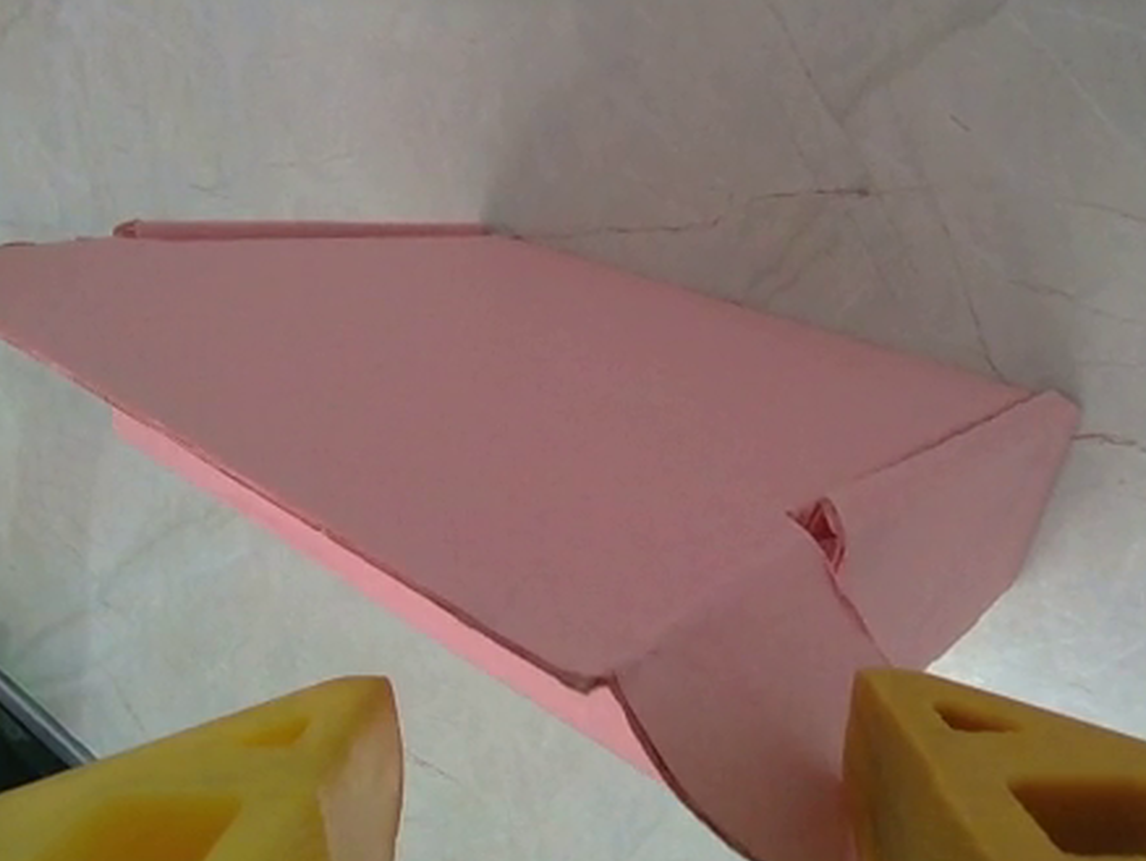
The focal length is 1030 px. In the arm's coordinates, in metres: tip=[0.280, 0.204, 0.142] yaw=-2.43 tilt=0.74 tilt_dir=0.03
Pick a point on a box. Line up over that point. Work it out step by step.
Box: pixel (485, 420)
Where the gripper would land: (857, 593)
Gap right in the picture ~ -0.039 m
Gap up in the picture ~ 0.024 m
Picture right, in the arm's axes = (cos(yaw), sin(yaw)) = (cos(-2.43), sin(-2.43)) = (-0.757, -0.653)
Picture up, in the arm's axes = (-sin(yaw), cos(yaw)) = (0.653, -0.757)
Move = gap right * picture right + gap up * picture up = -0.039 * (-0.757, -0.653) + 0.024 * (0.653, -0.757) = (0.045, 0.007) m
Goal = tip + move = (0.280, 0.204) + (0.045, 0.007) = (0.325, 0.211) m
Length of the move = sqrt(0.045**2 + 0.007**2) = 0.046 m
Already lined up (within 0.02 m)? 0.046 >= 0.02, so no
